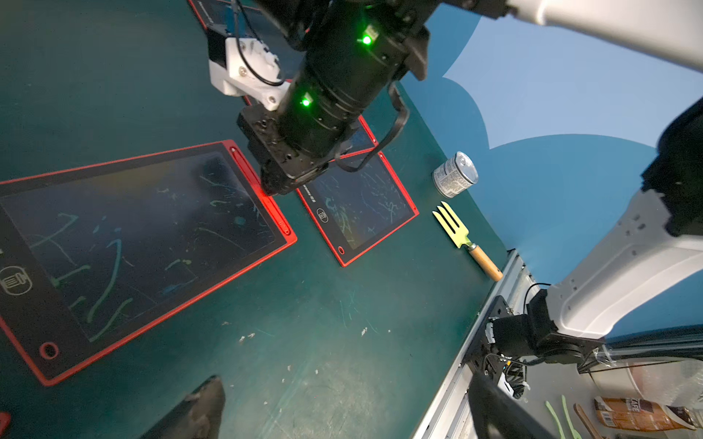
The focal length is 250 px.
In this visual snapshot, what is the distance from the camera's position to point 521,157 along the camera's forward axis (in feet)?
1.880

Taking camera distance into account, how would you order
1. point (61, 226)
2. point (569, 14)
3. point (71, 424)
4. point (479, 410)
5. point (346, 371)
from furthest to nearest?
1. point (346, 371)
2. point (61, 226)
3. point (71, 424)
4. point (569, 14)
5. point (479, 410)

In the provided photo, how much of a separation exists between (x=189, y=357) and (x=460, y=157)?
53.9 centimetres

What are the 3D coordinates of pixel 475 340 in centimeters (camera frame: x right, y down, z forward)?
(20.7, 18.9, 40.3)

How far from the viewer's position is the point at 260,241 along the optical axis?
271 millimetres

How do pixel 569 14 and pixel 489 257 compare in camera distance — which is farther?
pixel 489 257

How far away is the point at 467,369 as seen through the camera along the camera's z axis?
1.219ft

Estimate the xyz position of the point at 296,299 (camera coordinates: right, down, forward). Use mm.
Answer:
(-61, 84, 267)

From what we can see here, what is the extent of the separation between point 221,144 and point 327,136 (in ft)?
0.549

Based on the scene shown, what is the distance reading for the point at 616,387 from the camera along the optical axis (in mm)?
563

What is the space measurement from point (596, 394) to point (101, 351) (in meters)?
0.934

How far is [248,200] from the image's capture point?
0.926 ft

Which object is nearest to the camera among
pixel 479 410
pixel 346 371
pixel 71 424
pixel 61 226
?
pixel 479 410

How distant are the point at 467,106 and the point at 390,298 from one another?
0.493 metres

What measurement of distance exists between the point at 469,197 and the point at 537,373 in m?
0.369

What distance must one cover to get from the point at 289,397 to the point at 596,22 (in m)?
0.309

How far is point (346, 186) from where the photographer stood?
38.3 centimetres

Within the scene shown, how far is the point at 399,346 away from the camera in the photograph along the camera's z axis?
319mm

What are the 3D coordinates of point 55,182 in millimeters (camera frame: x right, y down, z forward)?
(-238, -28, 196)

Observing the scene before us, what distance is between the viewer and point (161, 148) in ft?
0.828

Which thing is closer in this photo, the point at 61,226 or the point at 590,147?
the point at 61,226

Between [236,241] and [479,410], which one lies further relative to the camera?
[236,241]

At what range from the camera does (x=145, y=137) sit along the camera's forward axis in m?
0.248
